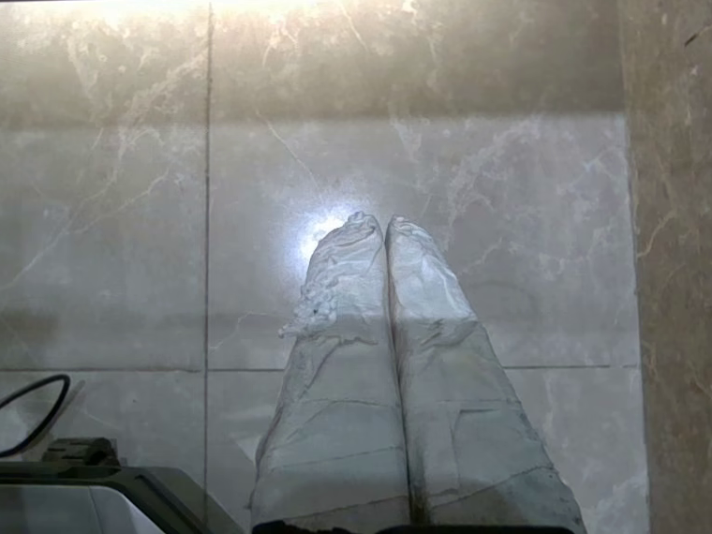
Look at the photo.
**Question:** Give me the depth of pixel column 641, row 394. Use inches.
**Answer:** about 31.9 in

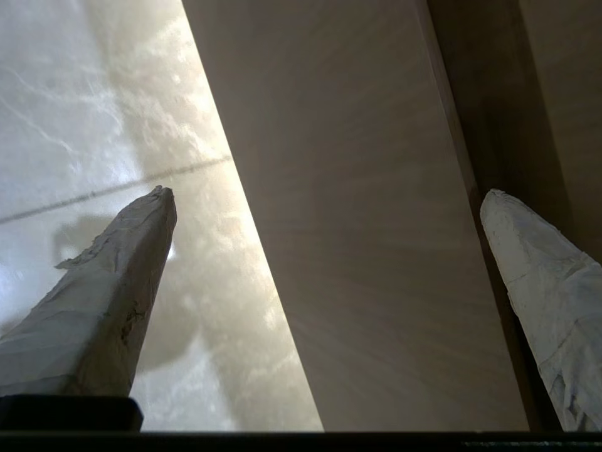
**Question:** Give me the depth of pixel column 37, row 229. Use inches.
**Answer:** about 19.5 in

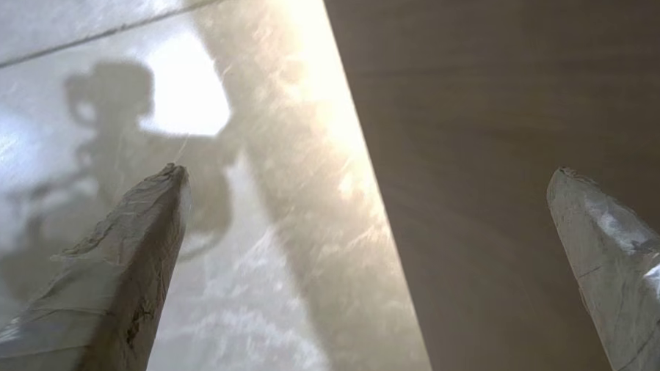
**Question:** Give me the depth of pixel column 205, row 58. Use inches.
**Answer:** about 20.2 in

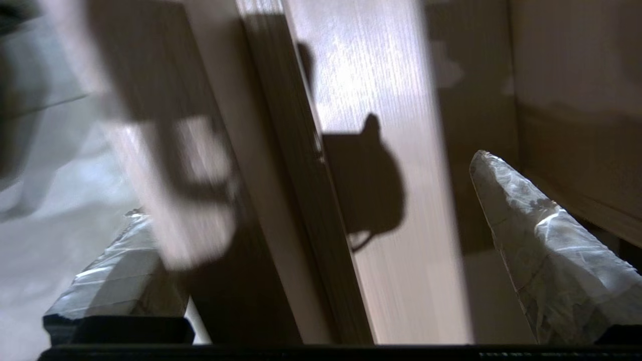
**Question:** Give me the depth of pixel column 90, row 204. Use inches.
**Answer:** about 21.5 in

